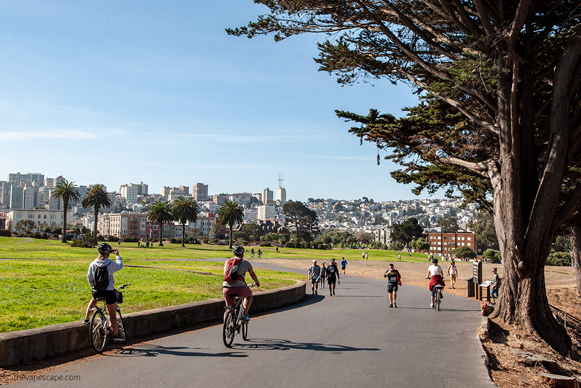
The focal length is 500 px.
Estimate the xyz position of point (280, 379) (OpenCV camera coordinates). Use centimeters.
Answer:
(-13, 246, 655)

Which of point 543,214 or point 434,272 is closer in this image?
point 543,214

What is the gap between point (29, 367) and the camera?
22.1 ft

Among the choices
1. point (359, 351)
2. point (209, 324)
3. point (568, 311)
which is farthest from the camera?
point (568, 311)

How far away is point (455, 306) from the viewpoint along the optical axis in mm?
18188

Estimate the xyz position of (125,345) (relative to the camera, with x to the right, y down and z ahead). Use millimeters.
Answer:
(-2819, 2586, 8469)

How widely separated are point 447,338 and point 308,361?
4180mm

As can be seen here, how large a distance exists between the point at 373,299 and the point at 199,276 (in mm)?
7269

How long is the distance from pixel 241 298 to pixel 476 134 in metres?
12.1

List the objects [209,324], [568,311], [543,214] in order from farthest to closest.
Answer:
1. [568,311]
2. [543,214]
3. [209,324]

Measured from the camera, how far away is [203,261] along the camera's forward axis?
144 feet

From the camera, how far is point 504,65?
529 inches

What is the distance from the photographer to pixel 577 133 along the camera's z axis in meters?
13.6

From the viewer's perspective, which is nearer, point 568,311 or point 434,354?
point 434,354

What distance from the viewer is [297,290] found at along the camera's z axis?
58.8 ft

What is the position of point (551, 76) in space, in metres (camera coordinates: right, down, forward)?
(8.14, -3.67, 15.42)

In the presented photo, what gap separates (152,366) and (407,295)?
54.7 ft

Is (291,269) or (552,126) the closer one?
(552,126)

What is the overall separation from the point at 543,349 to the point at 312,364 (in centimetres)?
785

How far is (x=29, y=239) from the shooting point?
76125 millimetres

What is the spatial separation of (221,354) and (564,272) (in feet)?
176

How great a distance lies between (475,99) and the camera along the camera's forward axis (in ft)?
52.4

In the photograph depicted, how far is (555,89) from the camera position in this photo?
13.5m
